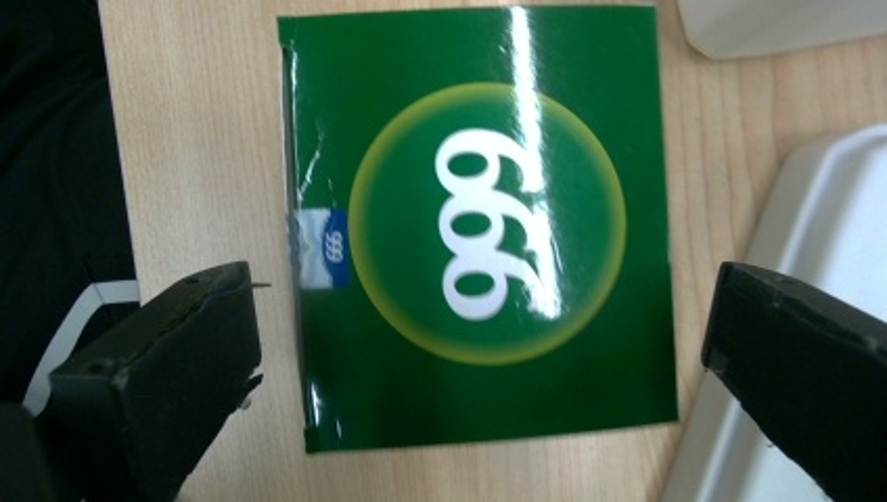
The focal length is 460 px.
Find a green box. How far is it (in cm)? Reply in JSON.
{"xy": [475, 183], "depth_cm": 8.7}
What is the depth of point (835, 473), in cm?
6.3
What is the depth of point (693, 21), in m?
0.158
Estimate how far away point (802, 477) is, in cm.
14.4
